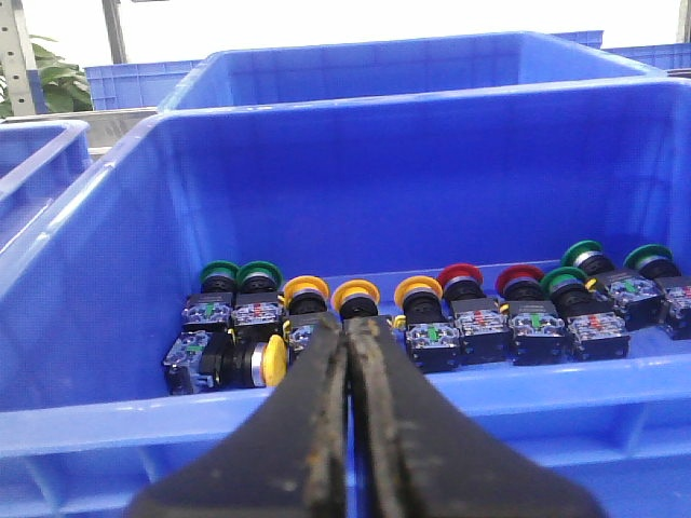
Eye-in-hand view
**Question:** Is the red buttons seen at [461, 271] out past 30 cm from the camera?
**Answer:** Yes.

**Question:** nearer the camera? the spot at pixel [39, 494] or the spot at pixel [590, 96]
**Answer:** The spot at pixel [39, 494].

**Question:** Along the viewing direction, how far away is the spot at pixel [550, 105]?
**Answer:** 41.6 cm.

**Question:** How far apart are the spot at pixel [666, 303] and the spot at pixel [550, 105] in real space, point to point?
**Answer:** 16.9 cm.

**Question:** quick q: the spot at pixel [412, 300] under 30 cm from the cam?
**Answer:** No.

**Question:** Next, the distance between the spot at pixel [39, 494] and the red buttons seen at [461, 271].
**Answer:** 32.6 cm.

